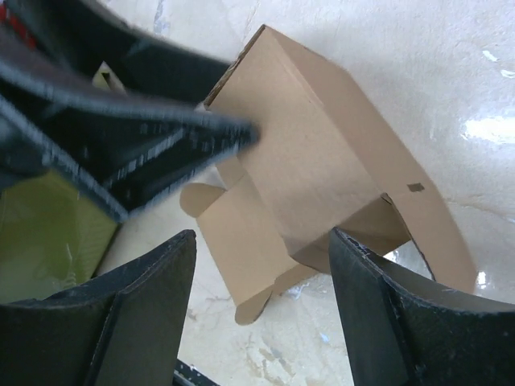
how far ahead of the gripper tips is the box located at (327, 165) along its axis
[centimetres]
2.3

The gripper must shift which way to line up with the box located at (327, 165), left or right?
right

